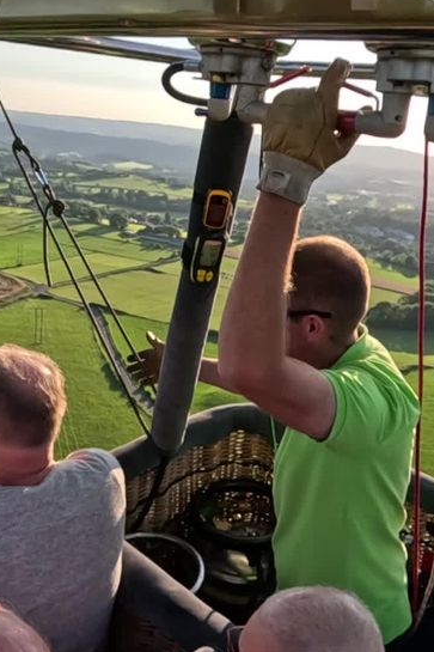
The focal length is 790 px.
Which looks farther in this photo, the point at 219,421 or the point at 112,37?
the point at 219,421

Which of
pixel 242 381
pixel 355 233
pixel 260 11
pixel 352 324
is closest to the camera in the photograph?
pixel 260 11

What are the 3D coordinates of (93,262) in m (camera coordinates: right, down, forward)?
(-0.40, -0.21, 2.59)

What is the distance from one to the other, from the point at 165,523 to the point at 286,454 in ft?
2.65

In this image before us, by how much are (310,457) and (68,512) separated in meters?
0.38

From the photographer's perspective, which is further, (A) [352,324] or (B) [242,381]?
(A) [352,324]

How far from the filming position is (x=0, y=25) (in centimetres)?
117

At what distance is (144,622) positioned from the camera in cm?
125

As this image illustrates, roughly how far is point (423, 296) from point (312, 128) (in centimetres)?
42

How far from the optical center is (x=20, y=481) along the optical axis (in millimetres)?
1235

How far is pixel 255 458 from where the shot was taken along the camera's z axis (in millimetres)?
2162

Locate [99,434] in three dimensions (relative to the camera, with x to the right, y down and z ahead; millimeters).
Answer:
(-417, 387, 2828)

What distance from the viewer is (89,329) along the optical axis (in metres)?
2.87

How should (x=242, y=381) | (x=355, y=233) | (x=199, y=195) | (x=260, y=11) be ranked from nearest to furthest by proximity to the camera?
(x=260, y=11) < (x=242, y=381) < (x=199, y=195) < (x=355, y=233)

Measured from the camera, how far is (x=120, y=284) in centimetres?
307

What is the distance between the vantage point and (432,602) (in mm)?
1720

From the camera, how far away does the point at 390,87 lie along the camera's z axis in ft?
3.04

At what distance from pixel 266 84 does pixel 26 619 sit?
0.89 m

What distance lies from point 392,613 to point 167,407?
74 centimetres

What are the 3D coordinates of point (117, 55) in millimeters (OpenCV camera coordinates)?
(-187, -508, 1493)

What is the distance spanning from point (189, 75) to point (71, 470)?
0.69 metres

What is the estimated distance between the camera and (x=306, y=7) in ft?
2.59

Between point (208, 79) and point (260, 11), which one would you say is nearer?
point (260, 11)
